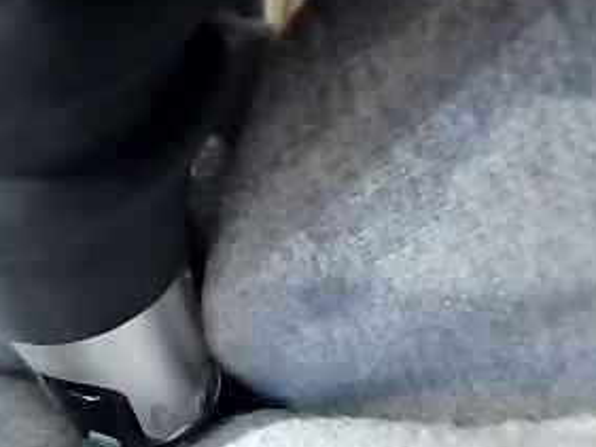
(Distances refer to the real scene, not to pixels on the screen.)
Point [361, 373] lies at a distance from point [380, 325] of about 0.8 cm.
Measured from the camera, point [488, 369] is 7.4 cm away.
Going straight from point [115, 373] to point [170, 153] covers 3.4 cm.
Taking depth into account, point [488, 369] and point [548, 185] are 2.2 cm apart.
